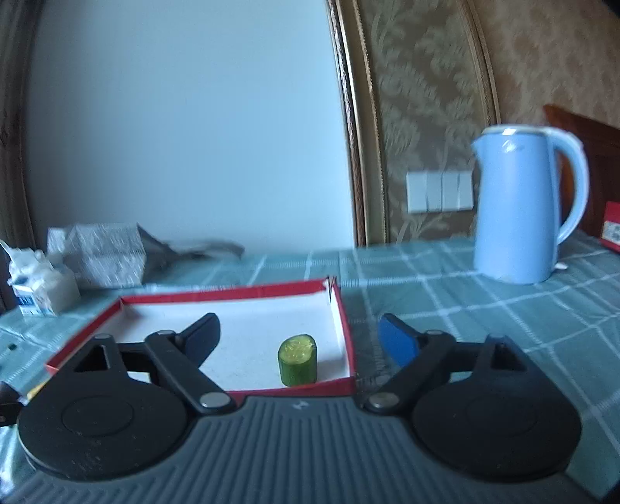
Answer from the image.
[request] Next: the surface at (59,167) or the cucumber stub at (297,361), which is closer to the camera? Tell me briefly.
[reply] Closer: the cucumber stub at (297,361)
[request] Depth of the surface at (292,329) from the viewer? Tell me briefly.
[reply] 31.9 centimeters.
[request] How far is the surface at (374,26) from me, looking through this camera? Answer in a sentence.
[reply] The camera is 52.0 centimeters from the surface at (374,26).
[request] How far back from the lens is the surface at (369,158)? Tell me briefly.
[reply] Roughly 60.1 centimeters.
[request] Is the surface at (452,306) out past 50 centimeters from the camera?
[reply] no
[request] What's the z-distance of the surface at (362,113) from the camera? Answer in a sentence.
[reply] It's 57.6 centimeters away.
